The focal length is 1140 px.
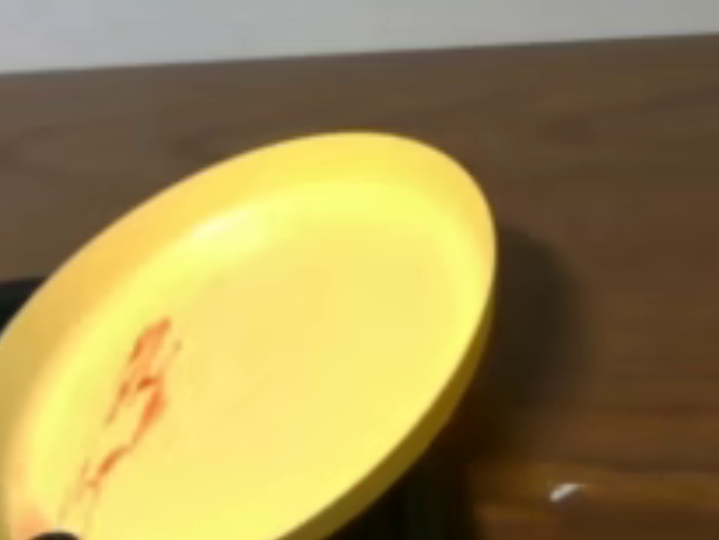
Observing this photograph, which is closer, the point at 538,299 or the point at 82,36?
the point at 538,299

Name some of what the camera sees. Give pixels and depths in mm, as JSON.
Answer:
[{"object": "yellow plate", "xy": [236, 352], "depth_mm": 400}]

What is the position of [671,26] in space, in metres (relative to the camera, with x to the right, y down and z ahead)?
(0.165, -0.130, 0.585)

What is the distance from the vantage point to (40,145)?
2.138 feet

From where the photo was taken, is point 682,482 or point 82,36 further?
point 82,36

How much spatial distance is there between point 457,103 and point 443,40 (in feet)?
0.227

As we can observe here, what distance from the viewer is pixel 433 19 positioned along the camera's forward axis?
24.83 inches

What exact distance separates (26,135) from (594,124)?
31.8cm

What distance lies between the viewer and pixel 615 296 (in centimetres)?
41.5

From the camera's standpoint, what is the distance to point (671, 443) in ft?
1.133

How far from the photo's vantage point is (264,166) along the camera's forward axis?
0.442 meters

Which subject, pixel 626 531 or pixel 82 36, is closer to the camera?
pixel 626 531

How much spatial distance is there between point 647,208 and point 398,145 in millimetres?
112

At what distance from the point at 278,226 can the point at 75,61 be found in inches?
13.57

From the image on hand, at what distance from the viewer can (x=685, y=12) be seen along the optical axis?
0.578 meters

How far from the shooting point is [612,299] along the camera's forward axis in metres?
0.413

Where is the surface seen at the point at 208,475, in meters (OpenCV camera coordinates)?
(-0.042, 0.061, 0.364)

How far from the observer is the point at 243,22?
2.214 ft
